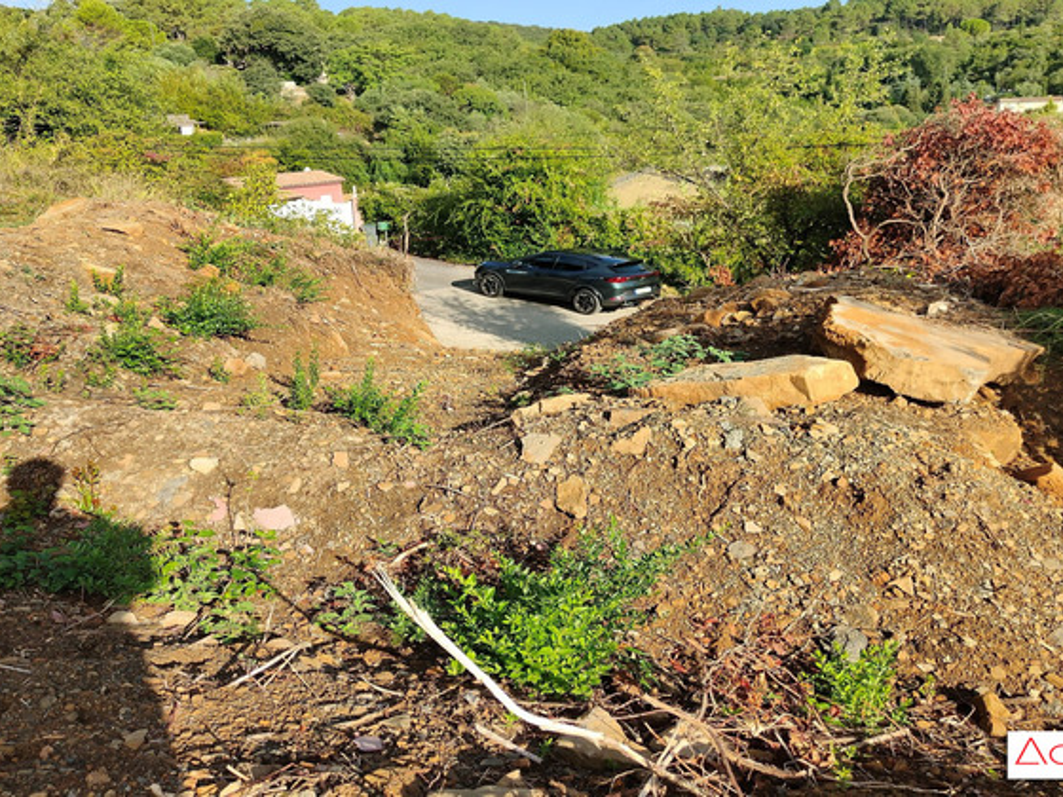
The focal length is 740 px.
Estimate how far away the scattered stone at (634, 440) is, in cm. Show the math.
Opposite edges: (612, 450), (651, 430)
Physical size ~ 25.2 cm
Apparent size = sqrt((651 - 612)**2 + (450 - 430)**2) = 44 px
Distance from the camera = focal length * physical size / apparent size = 740 * 25.2 / 44 = 423.8 cm
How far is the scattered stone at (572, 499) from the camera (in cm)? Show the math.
Opposite edges: (574, 474), (574, 518)
Physical size ~ 24.0 cm
Apparent size = 518 - 474 = 44 px
Distance from the camera = focal length * physical size / apparent size = 740 * 24.0 / 44 = 403.6 cm
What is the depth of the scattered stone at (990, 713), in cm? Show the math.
Opposite edges: (976, 693), (1005, 735)
Physical size ~ 19.2 cm
Apparent size = sqrt((1005 - 976)**2 + (735 - 693)**2) = 51 px
Distance from the camera = focal length * physical size / apparent size = 740 * 19.2 / 51 = 278.6 cm
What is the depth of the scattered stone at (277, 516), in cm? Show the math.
Opposite edges: (253, 521), (296, 515)
Physical size ~ 24.1 cm
Apparent size = sqrt((296 - 253)**2 + (521 - 515)**2) = 43 px
Distance from the camera = focal length * physical size / apparent size = 740 * 24.1 / 43 = 414.7 cm
